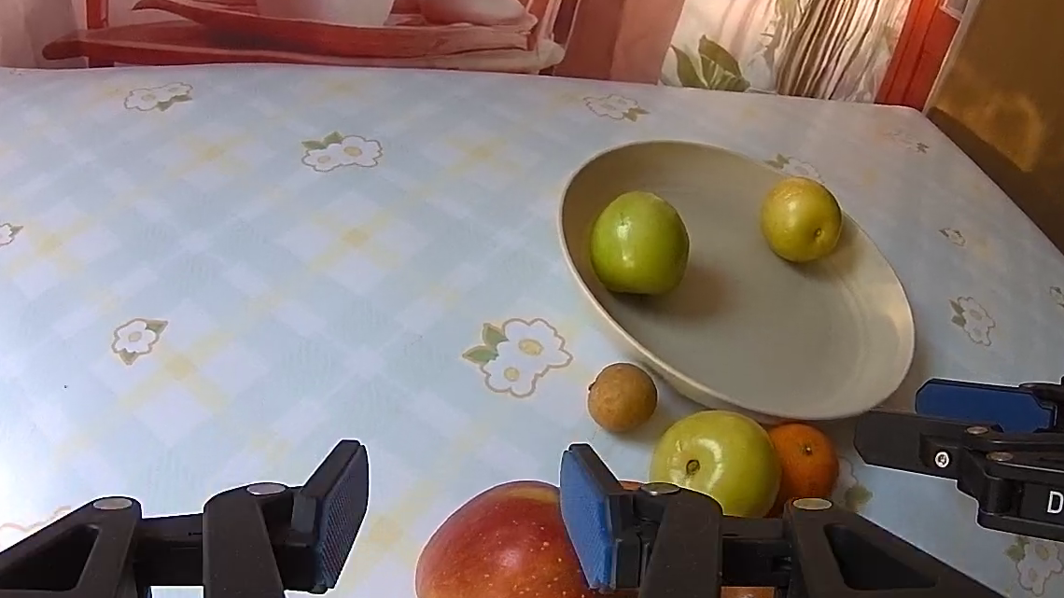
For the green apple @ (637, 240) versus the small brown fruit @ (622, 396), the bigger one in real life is the green apple.
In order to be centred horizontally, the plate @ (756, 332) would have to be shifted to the left.
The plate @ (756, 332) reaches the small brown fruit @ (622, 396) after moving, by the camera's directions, 84 millimeters left, 21 millimeters down and 57 millimeters back.
